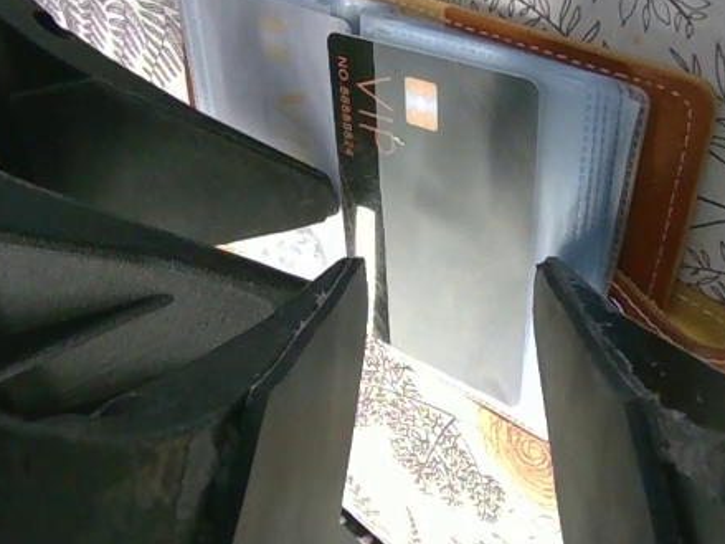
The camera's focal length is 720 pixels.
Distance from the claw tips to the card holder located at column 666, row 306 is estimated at 44 mm.
